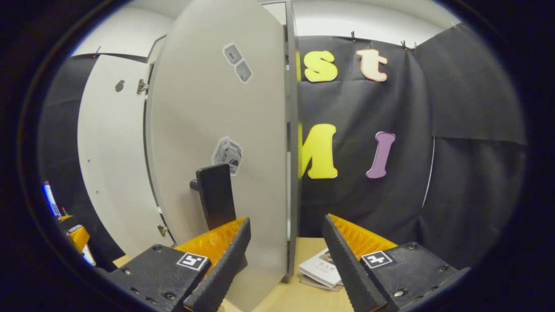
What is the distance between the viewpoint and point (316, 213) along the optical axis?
86.6cm

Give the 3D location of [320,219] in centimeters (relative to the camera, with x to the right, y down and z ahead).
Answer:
(25.2, 42.3, 87.1)

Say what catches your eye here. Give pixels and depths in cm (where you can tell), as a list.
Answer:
- booklet (322, 273): 41.7 cm
- dark handle (216, 196)

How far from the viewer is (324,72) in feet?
2.46

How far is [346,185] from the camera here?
821mm

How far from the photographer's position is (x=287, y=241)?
36.8 centimetres

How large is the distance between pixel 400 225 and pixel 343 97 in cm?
98.8

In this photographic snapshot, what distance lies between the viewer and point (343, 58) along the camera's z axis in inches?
27.94

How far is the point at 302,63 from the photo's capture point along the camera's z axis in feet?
2.50

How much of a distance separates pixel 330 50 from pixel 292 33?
63.6 centimetres

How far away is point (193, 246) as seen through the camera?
0.271 ft

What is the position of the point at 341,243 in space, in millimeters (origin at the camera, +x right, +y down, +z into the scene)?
(43, 67, 89)

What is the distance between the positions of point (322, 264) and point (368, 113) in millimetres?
816

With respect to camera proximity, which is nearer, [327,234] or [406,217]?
[327,234]

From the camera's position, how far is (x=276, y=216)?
12.21 inches

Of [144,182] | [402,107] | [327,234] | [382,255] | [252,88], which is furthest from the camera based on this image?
[402,107]

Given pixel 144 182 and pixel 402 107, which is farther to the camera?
pixel 402 107

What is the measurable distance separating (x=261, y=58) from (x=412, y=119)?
0.88 m
